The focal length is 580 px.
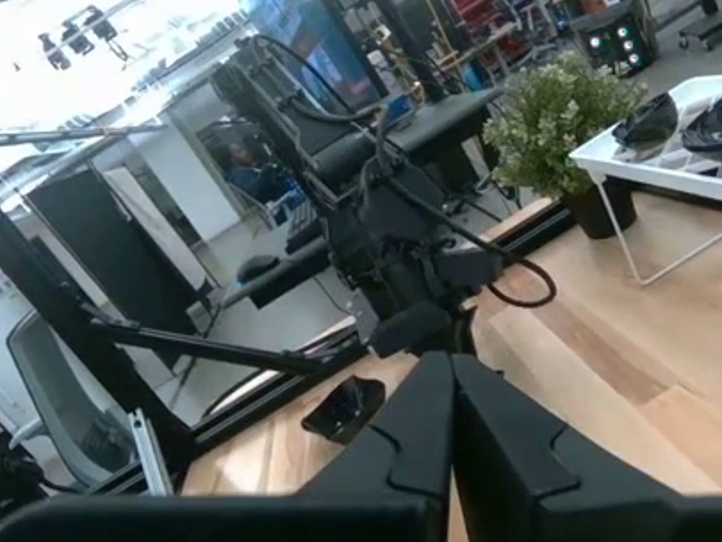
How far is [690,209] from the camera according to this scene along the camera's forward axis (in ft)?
2.091

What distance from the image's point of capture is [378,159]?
1.643ft

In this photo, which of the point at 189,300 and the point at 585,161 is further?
the point at 189,300

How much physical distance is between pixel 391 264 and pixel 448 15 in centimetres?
414.7

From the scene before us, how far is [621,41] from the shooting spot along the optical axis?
4365mm

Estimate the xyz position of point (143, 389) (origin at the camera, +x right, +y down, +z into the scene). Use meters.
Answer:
(-0.291, 0.160, 0.795)

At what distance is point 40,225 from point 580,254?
138.60 inches

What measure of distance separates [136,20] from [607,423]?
16.010ft

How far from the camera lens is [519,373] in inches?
21.71

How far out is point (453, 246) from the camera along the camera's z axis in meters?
0.539

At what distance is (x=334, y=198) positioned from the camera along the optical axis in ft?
1.765

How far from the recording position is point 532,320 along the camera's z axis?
0.624m

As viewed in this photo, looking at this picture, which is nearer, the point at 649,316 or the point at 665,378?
the point at 665,378

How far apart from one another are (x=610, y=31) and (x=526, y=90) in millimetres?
4358

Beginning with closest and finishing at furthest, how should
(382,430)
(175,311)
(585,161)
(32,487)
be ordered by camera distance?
(382,430)
(585,161)
(32,487)
(175,311)

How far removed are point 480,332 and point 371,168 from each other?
0.262m

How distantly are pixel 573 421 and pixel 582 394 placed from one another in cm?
3.2

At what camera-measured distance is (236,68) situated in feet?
1.966

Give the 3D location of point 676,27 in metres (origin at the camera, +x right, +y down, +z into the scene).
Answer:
(2.543, -1.959, 4.523)

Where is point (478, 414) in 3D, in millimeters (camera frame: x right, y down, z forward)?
(17, 20, 80)

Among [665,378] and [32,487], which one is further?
[32,487]

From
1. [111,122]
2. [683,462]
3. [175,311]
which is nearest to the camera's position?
[683,462]

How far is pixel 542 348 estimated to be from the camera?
566 millimetres
